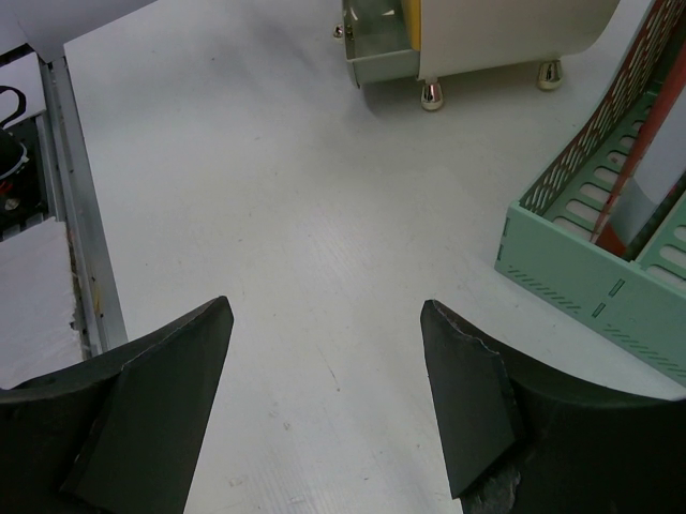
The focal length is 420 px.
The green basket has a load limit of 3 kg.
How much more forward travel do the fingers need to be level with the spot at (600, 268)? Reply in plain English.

Along the gripper's pointing direction, the spot at (600, 268) lies ahead of the fingertips by 84 millimeters.

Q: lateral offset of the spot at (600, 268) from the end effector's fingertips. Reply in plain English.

Measured sideways from the fingers, the position of the spot at (600, 268) is 169 millimeters right.

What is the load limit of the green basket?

3 kg

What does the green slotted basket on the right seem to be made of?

Plastic

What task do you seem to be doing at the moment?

Unclear; nothing is being gripped yet

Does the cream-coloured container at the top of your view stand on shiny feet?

Yes, shiny metallic feet

